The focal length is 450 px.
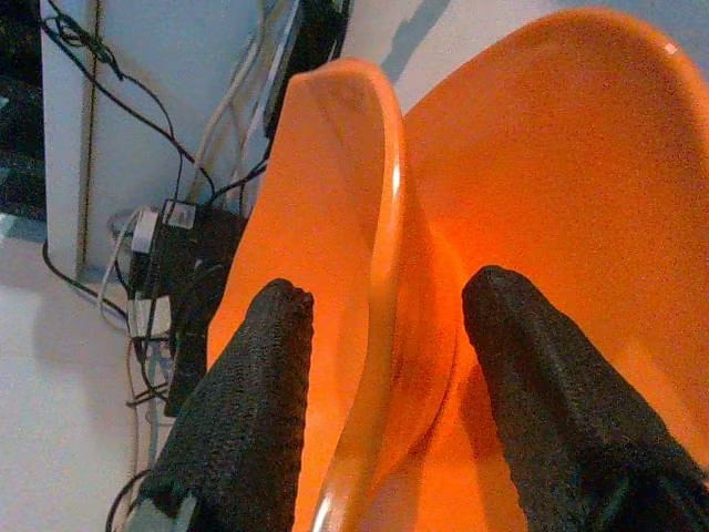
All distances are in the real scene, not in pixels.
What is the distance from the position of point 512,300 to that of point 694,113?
4.3cm

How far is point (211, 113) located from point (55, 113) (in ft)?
0.489

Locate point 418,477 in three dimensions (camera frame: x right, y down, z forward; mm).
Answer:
(17, 59, 124)

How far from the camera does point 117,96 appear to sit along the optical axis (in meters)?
0.450

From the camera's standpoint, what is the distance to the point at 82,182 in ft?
1.696

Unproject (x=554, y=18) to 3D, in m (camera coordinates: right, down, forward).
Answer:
(0.045, -0.057, 0.099)

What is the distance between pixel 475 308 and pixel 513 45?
7.0cm

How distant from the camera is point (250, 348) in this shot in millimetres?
73

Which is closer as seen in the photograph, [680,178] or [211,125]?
[680,178]

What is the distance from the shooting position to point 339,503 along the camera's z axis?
0.072 metres

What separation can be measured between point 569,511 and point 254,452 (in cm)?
4.5

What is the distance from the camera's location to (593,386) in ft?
0.212

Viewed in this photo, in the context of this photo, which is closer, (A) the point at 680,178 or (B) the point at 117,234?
(A) the point at 680,178

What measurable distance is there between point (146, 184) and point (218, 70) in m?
0.183

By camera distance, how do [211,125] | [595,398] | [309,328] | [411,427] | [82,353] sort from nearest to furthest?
[595,398], [309,328], [411,427], [211,125], [82,353]

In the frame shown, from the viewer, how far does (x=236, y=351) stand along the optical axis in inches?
2.88

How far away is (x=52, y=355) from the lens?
56.4cm

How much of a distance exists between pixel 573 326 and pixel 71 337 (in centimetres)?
66.3

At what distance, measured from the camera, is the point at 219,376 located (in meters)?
0.069

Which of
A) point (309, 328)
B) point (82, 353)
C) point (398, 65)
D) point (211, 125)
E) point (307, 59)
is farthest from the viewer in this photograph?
point (82, 353)

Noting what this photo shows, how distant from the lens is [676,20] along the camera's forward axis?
9.8cm

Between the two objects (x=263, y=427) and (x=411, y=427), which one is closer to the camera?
(x=263, y=427)

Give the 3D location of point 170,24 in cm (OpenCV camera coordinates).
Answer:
(-17.2, -22.4, 40.3)
